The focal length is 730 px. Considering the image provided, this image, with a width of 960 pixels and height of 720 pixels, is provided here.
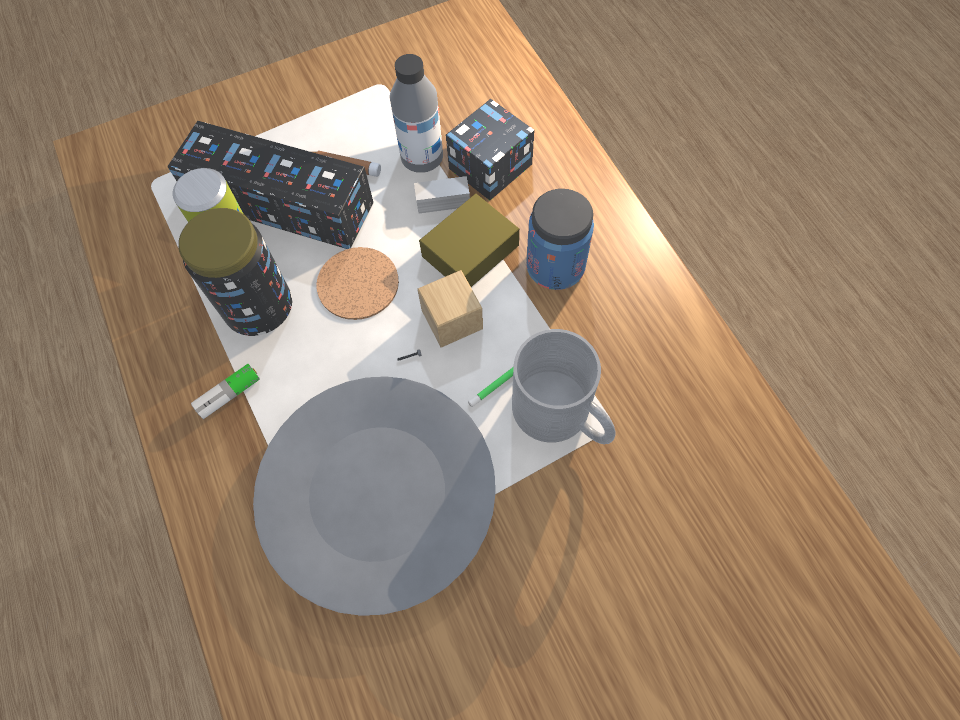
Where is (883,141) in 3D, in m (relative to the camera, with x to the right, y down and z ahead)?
(1.064, -0.576, 1.920)

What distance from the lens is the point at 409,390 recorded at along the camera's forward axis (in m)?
0.748

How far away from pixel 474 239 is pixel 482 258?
0.026 m

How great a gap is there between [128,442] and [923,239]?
1.942m

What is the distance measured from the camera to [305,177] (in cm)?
80.2

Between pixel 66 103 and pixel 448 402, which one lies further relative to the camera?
pixel 66 103

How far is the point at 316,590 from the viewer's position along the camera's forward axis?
26.32 inches

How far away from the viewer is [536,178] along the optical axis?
2.883ft

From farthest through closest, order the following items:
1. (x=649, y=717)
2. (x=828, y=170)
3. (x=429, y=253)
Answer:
(x=828, y=170)
(x=429, y=253)
(x=649, y=717)

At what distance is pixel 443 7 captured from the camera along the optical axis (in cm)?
100.3

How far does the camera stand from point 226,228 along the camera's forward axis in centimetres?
69.3

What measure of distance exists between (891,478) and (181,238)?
1.487 meters

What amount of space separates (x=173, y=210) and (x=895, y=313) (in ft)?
5.198

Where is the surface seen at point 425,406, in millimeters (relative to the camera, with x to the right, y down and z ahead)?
(-56, 47, 744)

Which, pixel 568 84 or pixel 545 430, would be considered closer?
pixel 545 430

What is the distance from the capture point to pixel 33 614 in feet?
4.840

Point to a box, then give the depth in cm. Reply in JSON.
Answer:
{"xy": [470, 240], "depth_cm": 80.1}

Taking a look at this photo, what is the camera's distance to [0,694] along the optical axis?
1.415m
